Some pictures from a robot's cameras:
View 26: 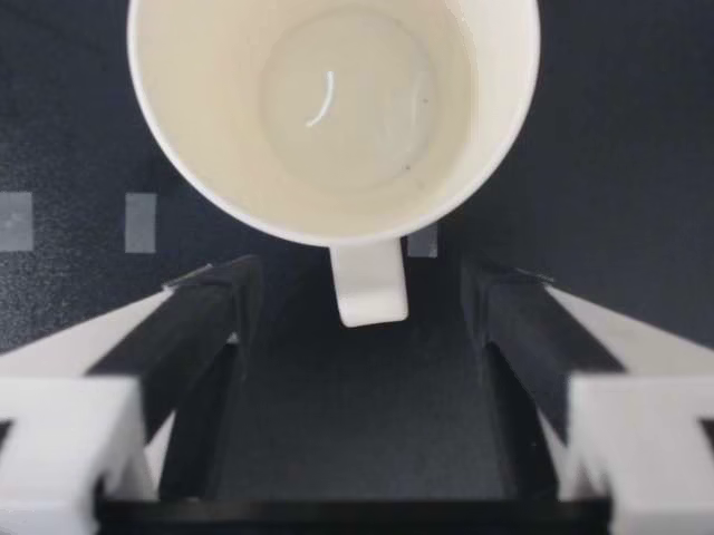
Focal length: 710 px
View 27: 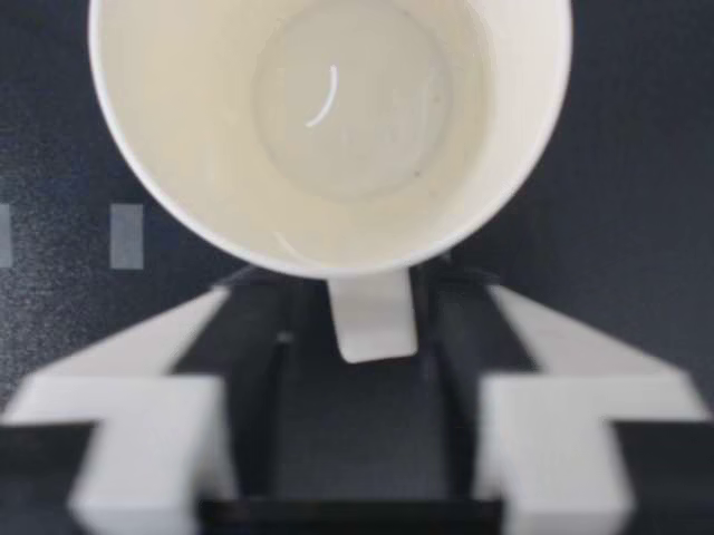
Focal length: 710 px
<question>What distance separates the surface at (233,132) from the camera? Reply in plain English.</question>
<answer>The camera is 17.5 cm from the surface at (233,132).</answer>
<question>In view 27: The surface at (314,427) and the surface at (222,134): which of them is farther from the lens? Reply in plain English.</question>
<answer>The surface at (314,427), it's more distant.</answer>
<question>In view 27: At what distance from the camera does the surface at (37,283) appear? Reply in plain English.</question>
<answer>Roughly 21.1 cm.</answer>
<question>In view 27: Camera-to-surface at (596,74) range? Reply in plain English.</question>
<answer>The camera is 19.9 cm from the surface at (596,74).</answer>
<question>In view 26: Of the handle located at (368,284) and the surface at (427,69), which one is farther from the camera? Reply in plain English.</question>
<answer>The surface at (427,69) is deeper.</answer>
